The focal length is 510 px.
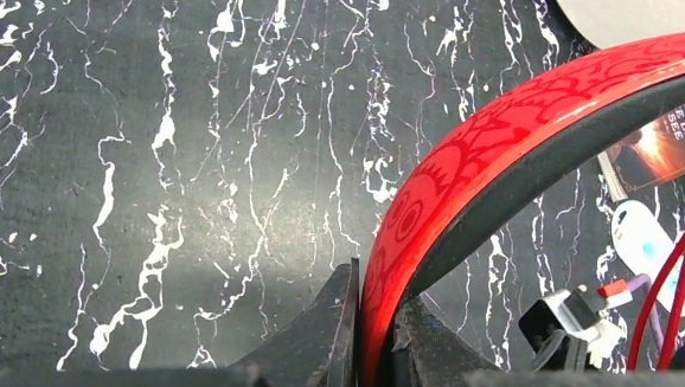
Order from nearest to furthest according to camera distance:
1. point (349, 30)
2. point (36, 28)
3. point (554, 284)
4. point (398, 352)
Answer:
point (398, 352), point (36, 28), point (349, 30), point (554, 284)

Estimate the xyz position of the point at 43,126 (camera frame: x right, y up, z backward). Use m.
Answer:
(-0.215, 0.048, -0.387)

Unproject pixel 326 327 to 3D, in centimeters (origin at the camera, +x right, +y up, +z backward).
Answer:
(-0.3, -2.7, -10.1)

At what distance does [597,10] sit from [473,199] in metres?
0.555

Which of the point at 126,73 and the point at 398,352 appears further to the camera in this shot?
the point at 126,73

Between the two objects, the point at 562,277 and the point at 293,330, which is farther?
the point at 562,277

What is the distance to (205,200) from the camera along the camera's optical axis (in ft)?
1.371

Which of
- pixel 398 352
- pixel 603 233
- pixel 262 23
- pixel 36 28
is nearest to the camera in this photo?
pixel 398 352

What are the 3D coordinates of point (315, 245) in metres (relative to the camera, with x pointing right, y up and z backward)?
(-0.022, -0.045, -0.444)

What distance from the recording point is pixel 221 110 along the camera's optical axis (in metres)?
0.435

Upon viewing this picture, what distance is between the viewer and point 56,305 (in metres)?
0.370

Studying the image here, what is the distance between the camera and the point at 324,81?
47.3 centimetres

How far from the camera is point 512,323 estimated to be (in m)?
0.503

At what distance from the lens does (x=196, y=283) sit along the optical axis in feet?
1.327

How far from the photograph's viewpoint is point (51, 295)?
370mm

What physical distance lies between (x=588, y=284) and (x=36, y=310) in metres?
0.520

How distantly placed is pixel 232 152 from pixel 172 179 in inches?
2.07

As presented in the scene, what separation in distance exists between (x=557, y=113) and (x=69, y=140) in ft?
1.257

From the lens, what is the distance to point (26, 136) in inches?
15.03

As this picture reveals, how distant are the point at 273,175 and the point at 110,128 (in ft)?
0.418

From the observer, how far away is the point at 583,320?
30.6 centimetres

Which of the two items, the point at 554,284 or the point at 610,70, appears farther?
the point at 554,284

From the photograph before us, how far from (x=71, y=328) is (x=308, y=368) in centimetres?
35.1
